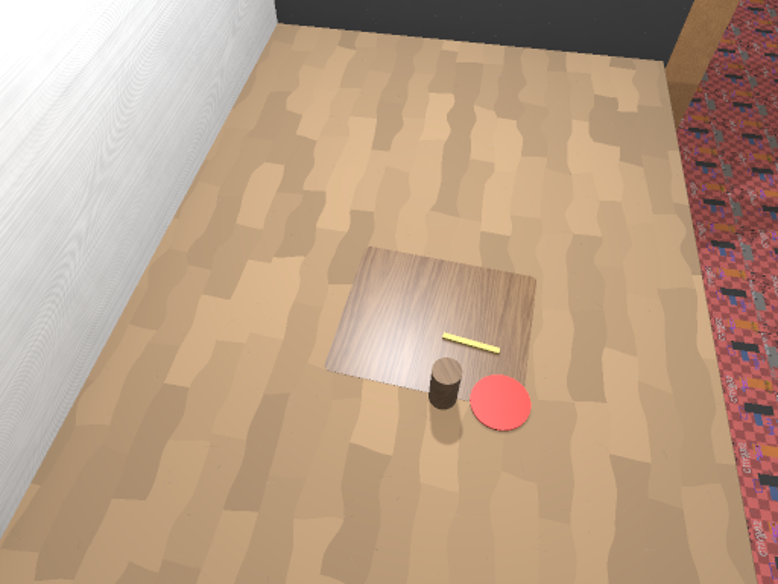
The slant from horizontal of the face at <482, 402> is 0°.
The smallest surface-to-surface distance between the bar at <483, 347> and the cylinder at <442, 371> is 2.9 inches.
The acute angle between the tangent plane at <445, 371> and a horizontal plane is 0°.
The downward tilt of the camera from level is 54°.
